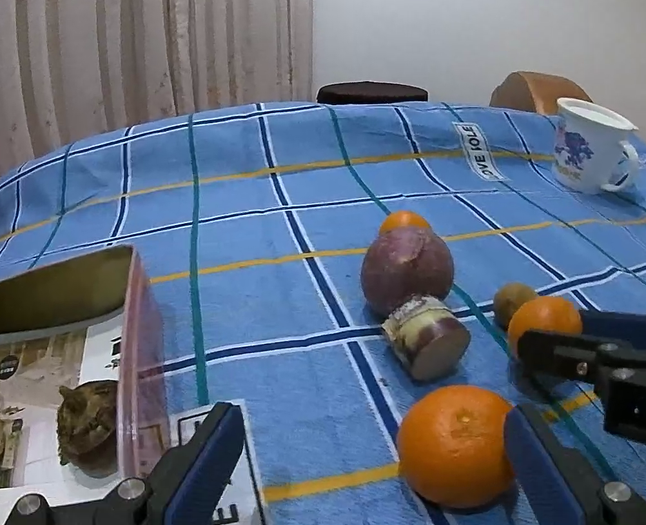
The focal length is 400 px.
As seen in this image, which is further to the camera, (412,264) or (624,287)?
(624,287)

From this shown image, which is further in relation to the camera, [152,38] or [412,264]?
[152,38]

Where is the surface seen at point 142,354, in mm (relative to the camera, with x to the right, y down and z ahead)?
(-78, 37, 154)

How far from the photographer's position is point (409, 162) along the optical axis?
0.409 meters

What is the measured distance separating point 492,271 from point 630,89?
8.982 feet

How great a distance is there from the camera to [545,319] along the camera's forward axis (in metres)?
0.161

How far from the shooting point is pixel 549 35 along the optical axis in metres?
1.902

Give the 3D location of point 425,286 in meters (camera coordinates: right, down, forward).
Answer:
(0.049, 0.011, 0.186)

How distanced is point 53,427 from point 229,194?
0.844 feet

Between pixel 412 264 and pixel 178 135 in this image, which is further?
pixel 178 135

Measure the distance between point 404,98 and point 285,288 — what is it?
194.3 cm

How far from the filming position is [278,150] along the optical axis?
402 millimetres

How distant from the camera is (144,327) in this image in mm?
171

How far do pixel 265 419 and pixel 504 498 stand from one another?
104 mm

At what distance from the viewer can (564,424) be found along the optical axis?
144mm

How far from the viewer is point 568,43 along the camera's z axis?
1878 mm

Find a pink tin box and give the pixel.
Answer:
[13,309]

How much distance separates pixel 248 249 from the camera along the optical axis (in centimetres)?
27.9
